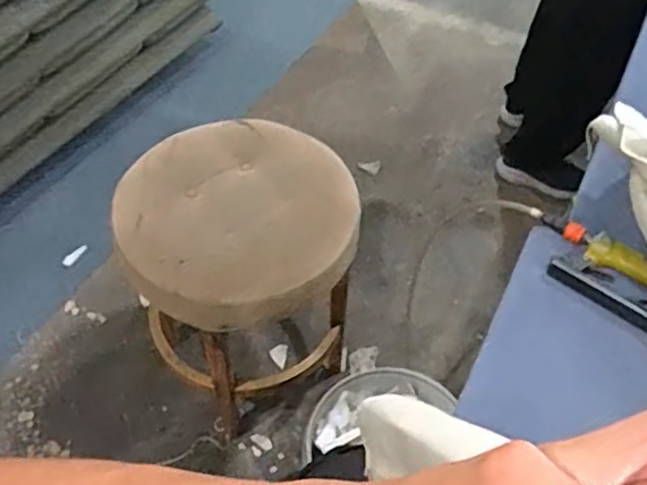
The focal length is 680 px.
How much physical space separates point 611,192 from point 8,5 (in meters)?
1.525

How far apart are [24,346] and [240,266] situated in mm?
853

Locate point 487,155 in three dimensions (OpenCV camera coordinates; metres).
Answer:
(0.518, -0.273, 2.129)

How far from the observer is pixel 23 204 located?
6.646 feet

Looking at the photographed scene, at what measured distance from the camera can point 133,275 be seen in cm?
180.6

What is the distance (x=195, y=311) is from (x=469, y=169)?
4.027 ft

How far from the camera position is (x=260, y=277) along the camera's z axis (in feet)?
3.807

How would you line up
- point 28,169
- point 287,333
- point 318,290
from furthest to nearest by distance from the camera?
1. point 28,169
2. point 287,333
3. point 318,290

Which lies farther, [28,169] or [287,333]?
[28,169]

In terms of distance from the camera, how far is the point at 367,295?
188.3 centimetres

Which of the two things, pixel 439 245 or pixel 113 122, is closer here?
pixel 439 245

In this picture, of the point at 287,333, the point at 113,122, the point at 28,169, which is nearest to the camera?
the point at 287,333

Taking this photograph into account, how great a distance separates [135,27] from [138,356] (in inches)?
40.95

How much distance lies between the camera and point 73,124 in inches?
80.83

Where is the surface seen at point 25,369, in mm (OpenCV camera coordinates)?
(-738, 316, 1686)

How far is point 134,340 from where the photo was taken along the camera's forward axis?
1.712 meters

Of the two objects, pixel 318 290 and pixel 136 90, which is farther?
pixel 136 90

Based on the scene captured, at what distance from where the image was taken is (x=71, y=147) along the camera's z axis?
6.810 feet

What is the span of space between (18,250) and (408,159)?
3.887 feet

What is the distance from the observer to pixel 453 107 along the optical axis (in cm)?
222.1

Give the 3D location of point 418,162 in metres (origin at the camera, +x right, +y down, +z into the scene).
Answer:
(0.300, -0.252, 2.134)

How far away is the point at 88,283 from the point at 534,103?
139.1 centimetres

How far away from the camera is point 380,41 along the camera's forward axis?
243.1 cm
